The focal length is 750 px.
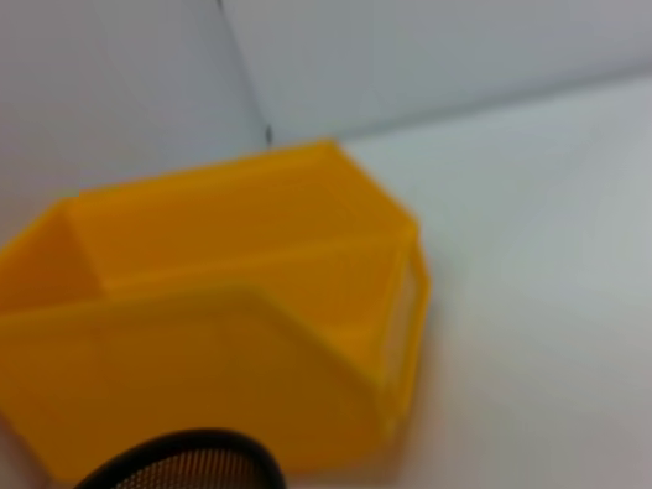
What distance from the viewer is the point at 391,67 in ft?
2.353

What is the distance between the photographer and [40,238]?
0.444 meters

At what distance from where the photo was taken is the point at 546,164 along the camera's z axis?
2.043ft

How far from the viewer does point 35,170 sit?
462 millimetres

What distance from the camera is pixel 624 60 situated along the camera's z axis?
0.675m

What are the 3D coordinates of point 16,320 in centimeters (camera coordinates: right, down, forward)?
(-14.0, 3.4, 34.0)

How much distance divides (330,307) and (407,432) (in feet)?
0.315

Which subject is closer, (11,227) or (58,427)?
(58,427)

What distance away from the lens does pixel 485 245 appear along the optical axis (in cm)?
53.1

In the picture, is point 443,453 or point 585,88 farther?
point 585,88

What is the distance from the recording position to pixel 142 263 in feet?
1.527

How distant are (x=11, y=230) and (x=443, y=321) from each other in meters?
0.262

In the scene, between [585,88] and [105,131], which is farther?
[585,88]

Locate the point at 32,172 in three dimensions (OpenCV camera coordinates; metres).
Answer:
(-0.179, -0.044, 0.461)

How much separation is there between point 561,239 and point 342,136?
308mm

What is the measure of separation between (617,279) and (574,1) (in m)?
0.312

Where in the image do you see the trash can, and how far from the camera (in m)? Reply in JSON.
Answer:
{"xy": [207, 332], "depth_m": 0.317}

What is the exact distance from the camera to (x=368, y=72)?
28.53 inches
